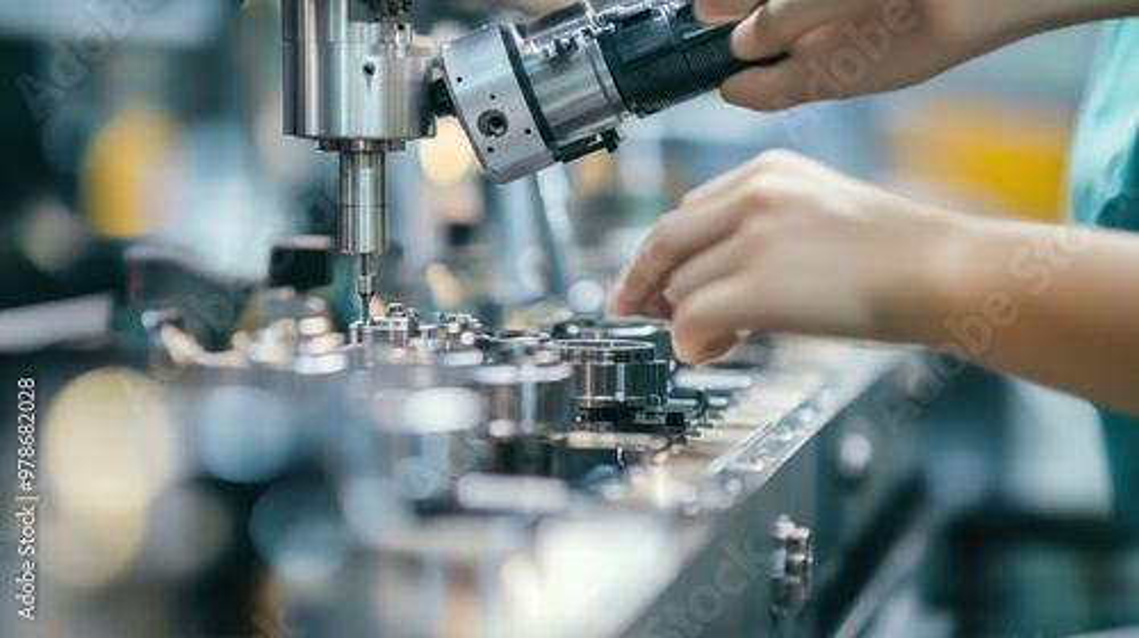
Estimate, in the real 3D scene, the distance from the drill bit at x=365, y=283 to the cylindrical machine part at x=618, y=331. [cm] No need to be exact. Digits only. 16
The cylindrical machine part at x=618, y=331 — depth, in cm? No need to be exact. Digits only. 113
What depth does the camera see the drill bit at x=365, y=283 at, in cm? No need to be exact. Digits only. 102
